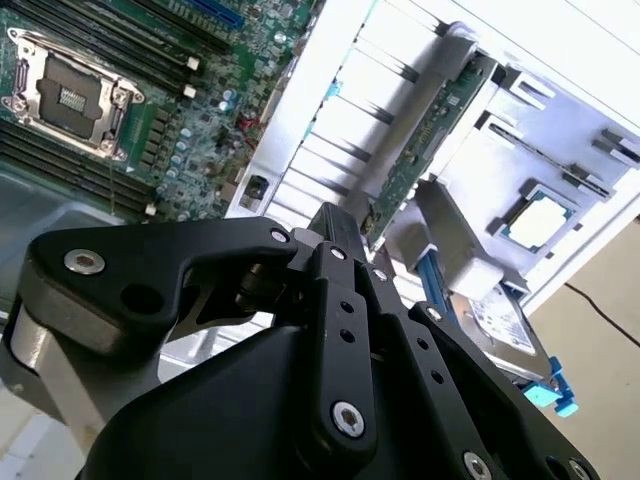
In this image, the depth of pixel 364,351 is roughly 0.080 m.
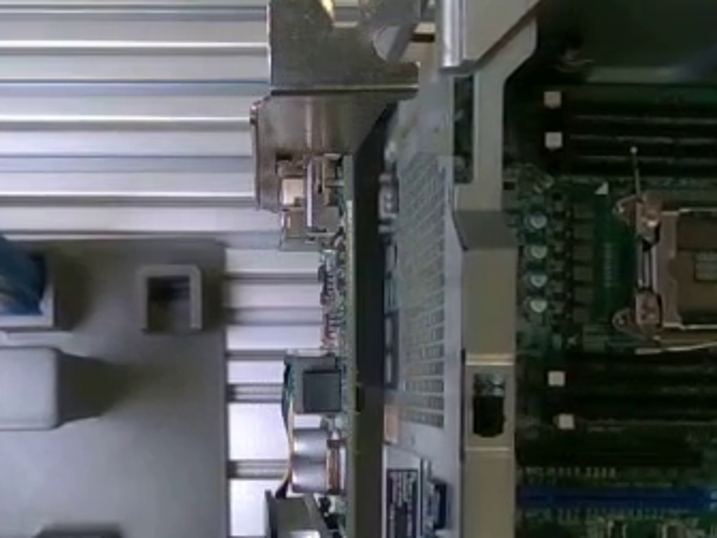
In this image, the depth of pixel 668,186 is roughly 0.448 m.
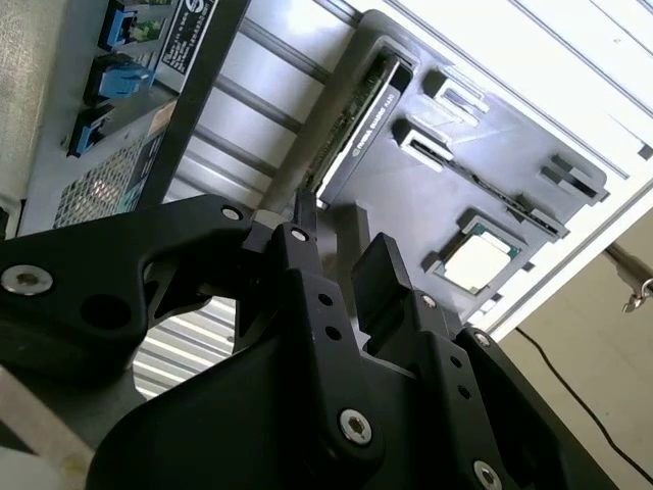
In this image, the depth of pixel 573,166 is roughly 0.271 m.
